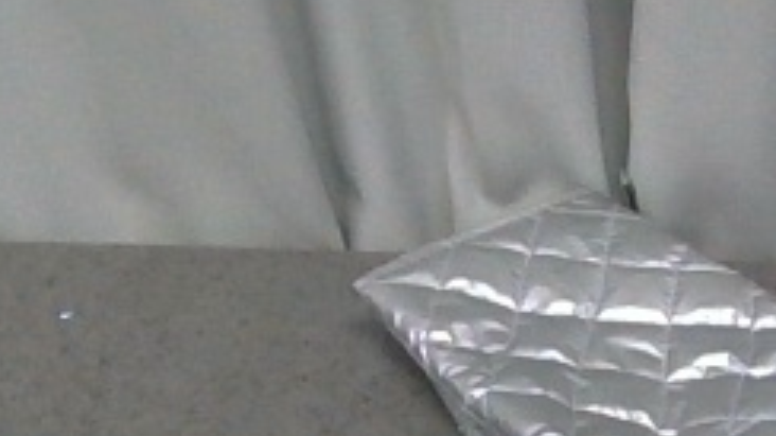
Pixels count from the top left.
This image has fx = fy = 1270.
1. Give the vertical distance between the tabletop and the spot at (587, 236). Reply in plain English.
The spot at (587, 236) is 4.1 cm above the tabletop.
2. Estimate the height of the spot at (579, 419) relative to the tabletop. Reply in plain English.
The spot at (579, 419) is 3.9 cm above the tabletop.
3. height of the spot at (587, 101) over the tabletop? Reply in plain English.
Relative to the tabletop, the height of the spot at (587, 101) is 9.5 cm.
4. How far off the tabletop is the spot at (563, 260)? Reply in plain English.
Relative to the tabletop, the height of the spot at (563, 260) is 4.0 cm.
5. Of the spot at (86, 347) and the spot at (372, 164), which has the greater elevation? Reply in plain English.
Of the spot at (86, 347) and the spot at (372, 164), the spot at (372, 164) is higher.
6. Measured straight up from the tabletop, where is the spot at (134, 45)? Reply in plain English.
Relative to the tabletop, the height of the spot at (134, 45) is 11.6 cm.
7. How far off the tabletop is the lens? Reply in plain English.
The lens's height over the tabletop is 35.4 cm.
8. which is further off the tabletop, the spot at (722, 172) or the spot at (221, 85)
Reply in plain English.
Of the spot at (722, 172) and the spot at (221, 85), the spot at (221, 85) is higher.
